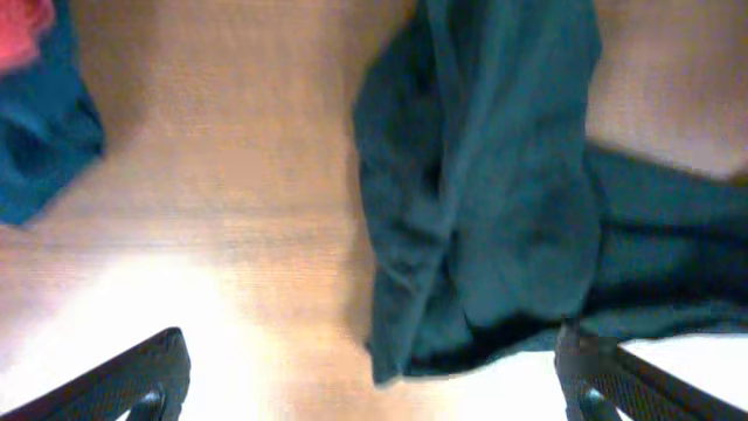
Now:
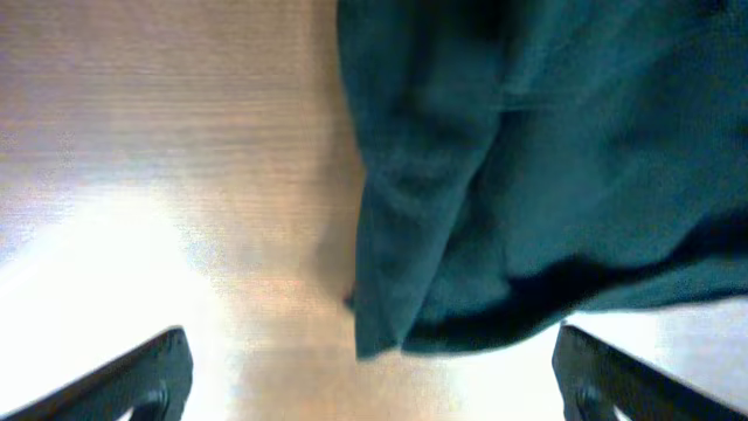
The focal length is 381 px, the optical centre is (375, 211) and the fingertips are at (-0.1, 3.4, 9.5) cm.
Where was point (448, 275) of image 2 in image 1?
[431, 324]
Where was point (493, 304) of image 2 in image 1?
[462, 344]
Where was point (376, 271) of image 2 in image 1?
[384, 321]
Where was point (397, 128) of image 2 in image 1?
[393, 235]
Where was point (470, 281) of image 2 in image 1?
[445, 329]
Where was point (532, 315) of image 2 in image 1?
[493, 352]
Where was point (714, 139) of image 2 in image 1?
[590, 235]
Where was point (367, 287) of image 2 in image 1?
[378, 332]
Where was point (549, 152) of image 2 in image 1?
[484, 249]
